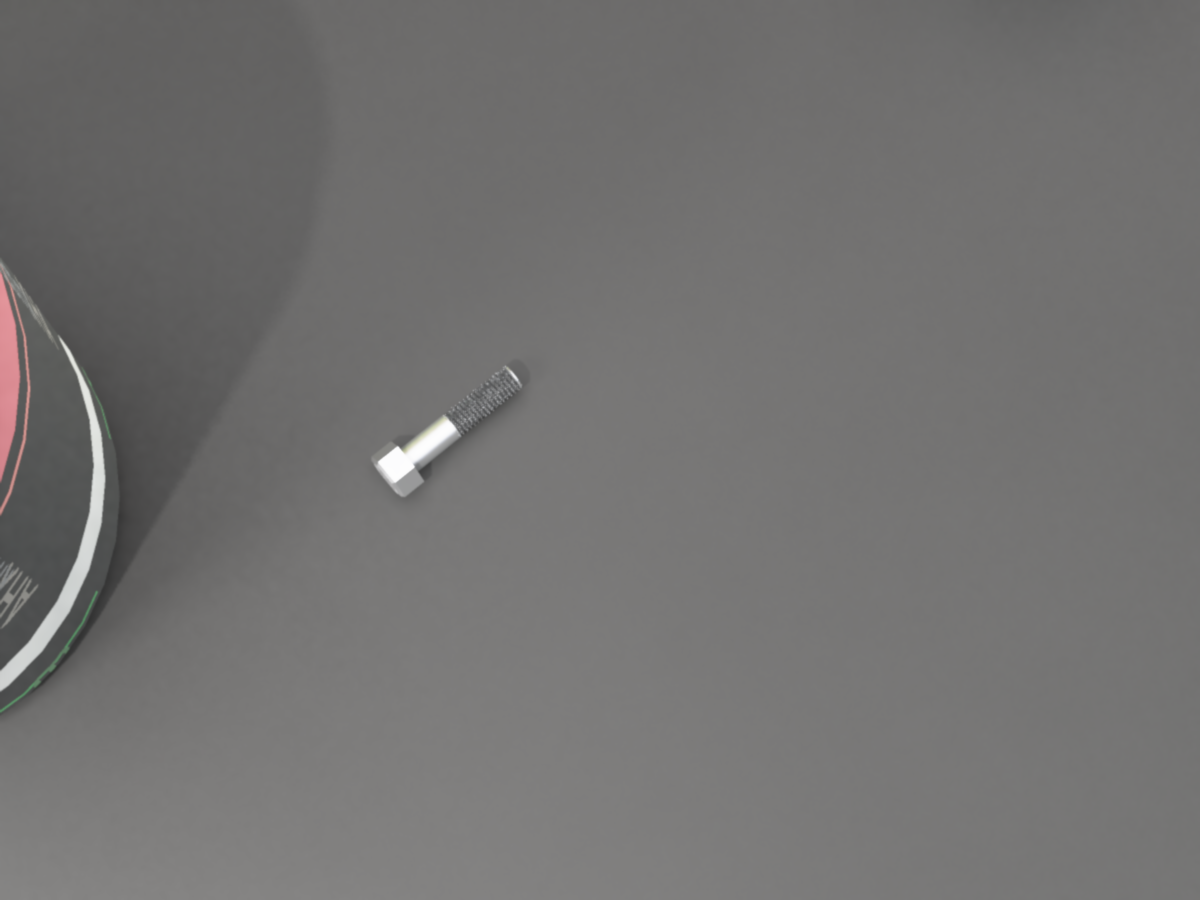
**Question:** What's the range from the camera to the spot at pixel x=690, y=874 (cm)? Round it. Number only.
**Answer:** 50

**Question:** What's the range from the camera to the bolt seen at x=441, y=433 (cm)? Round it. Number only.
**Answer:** 51

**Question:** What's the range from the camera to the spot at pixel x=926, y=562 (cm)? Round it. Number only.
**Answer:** 51

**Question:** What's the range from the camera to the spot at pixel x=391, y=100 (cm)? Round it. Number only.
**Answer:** 53

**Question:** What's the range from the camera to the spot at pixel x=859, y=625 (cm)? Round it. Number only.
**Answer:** 51

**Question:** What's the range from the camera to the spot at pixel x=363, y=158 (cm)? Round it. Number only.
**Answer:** 53

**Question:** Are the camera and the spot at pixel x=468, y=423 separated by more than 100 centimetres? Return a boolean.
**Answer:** False

